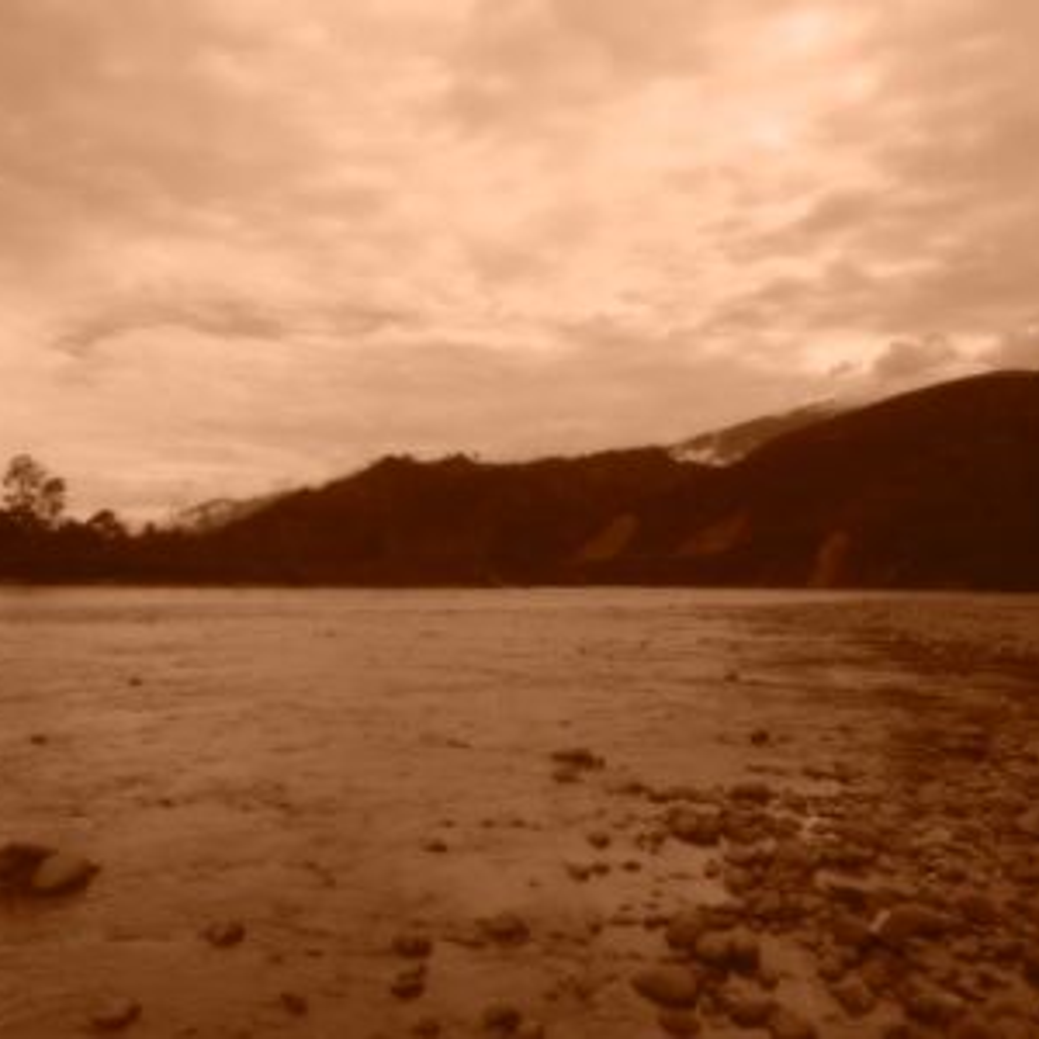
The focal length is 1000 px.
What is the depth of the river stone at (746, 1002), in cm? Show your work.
Edges: (717, 1003), (776, 1004)
True span: about 17.1 cm
Span in the image = sqrt((776 - 717)^2 + (1004 - 1003)^2) = 59 px
Distance = focal length * true span / span in the image = 1000 * 17.1 / 59 = 289.8 cm
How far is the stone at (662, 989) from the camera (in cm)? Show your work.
Edges: (632, 984), (699, 984)
True span: about 20.5 cm
Span in the image = 699 - 632 = 67 px
Distance = focal length * true span / span in the image = 1000 * 20.5 / 67 = 306.0 cm
